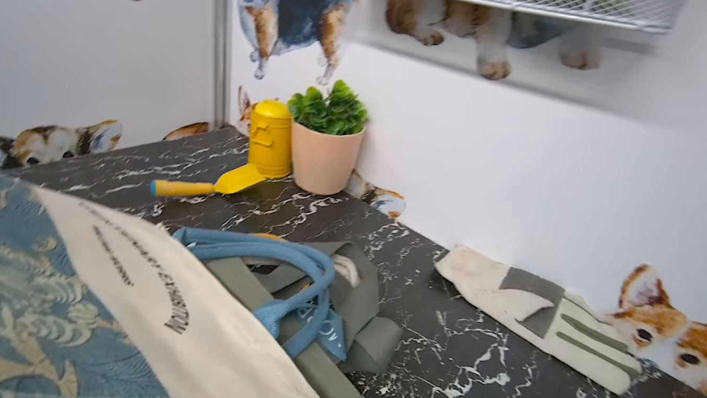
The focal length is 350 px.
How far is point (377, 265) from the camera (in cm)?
52.3
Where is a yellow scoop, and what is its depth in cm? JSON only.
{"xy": [239, 180], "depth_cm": 65.0}
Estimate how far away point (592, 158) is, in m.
0.46
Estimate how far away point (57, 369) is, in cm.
15.1
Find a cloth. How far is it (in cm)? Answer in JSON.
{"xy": [548, 316], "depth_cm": 46.6}
